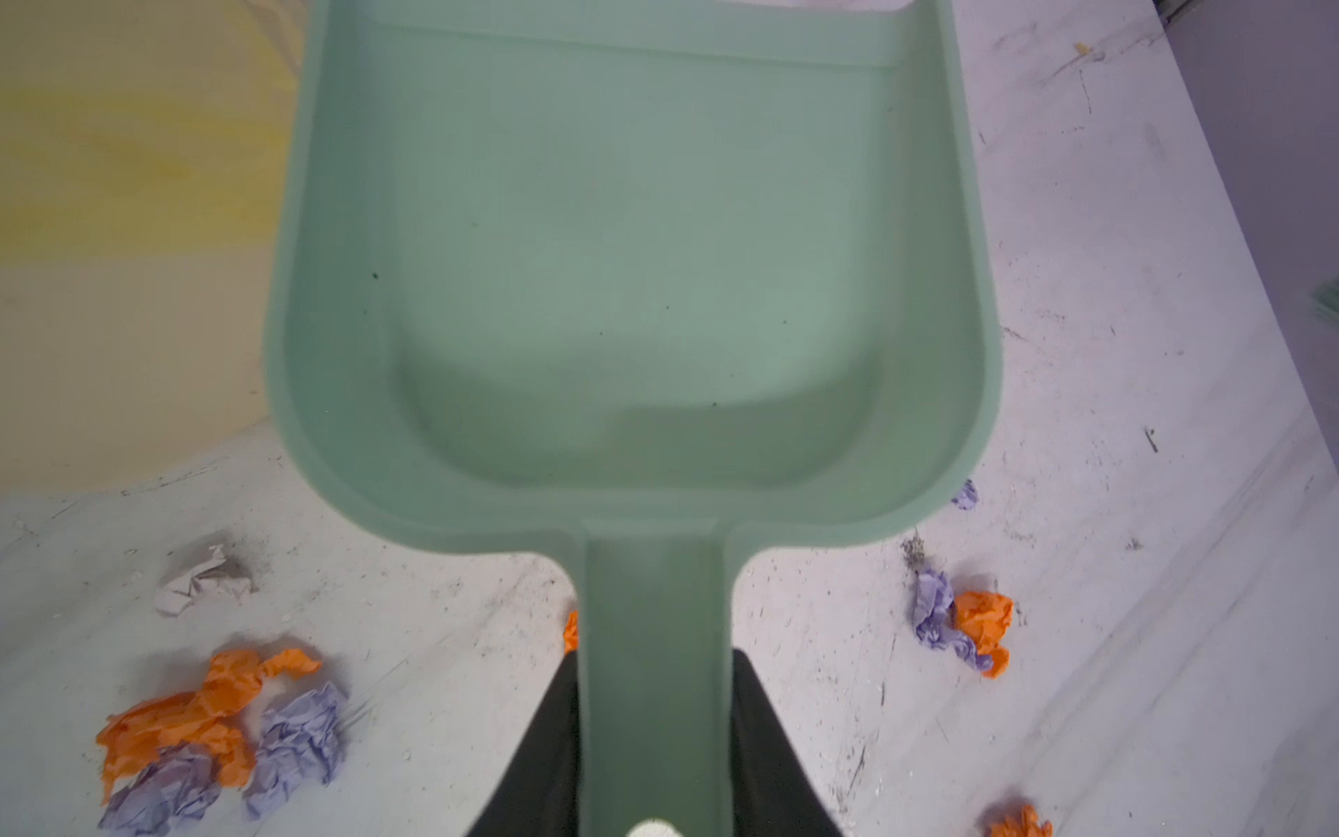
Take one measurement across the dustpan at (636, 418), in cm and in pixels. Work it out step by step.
Real size: about 13.0 cm
Edge pixels: (275, 418), (995, 418)
Apparent size = 995 - 275 = 720 px
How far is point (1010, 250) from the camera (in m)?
0.333
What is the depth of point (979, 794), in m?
0.259
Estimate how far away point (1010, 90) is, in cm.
36.1
